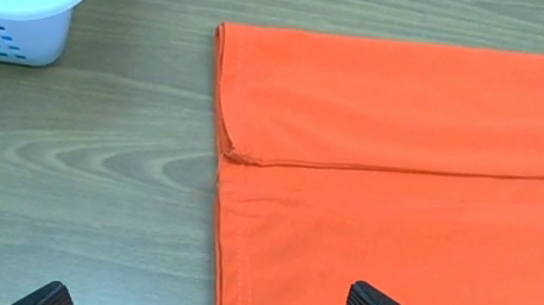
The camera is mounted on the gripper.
**Question:** To bring the orange cloth near (487,185) to the middle of the view, should the viewport pan left or right? Return JSON.
**Answer:** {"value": "right"}

**Question:** Suppose the orange cloth near (487,185) gets nudged to the left in the picture; would it end up more centred? Return JSON.
**Answer:** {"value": "yes"}

